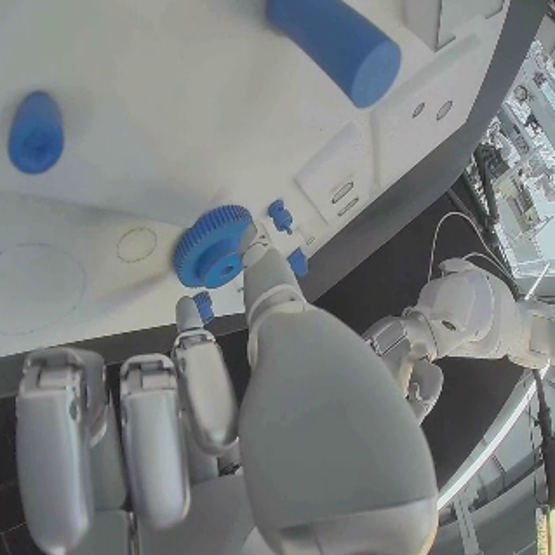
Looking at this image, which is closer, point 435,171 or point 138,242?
point 138,242

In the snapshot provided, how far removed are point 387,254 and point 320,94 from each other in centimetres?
69.8

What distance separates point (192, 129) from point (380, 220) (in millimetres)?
387

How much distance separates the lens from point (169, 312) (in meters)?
0.203

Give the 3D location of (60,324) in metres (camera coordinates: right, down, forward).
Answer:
(-0.138, 0.017, 0.108)

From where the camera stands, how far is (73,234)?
8.0cm

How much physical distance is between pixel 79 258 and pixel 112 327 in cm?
8.4

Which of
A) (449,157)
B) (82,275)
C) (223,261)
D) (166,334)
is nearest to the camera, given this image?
(82,275)

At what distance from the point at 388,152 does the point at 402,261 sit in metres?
0.601

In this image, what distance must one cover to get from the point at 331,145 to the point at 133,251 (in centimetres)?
13.5

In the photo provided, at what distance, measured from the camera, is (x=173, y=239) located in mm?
133

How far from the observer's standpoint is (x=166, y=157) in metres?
0.079

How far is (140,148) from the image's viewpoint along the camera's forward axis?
0.068m

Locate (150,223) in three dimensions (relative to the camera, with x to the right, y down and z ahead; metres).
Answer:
(-0.065, -0.025, 0.112)

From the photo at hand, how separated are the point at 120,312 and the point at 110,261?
0.055 metres

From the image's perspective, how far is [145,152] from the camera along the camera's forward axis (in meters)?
0.071

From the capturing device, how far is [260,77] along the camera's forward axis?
0.076 m

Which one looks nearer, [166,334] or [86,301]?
[86,301]

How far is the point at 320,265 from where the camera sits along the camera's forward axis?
1.353 ft

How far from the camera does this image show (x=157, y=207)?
0.309ft

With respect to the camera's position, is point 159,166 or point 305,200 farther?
point 305,200

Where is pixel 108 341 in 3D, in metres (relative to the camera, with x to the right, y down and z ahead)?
(-0.148, 0.040, 0.169)

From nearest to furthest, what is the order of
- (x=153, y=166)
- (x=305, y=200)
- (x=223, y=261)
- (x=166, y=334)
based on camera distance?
(x=153, y=166)
(x=223, y=261)
(x=305, y=200)
(x=166, y=334)
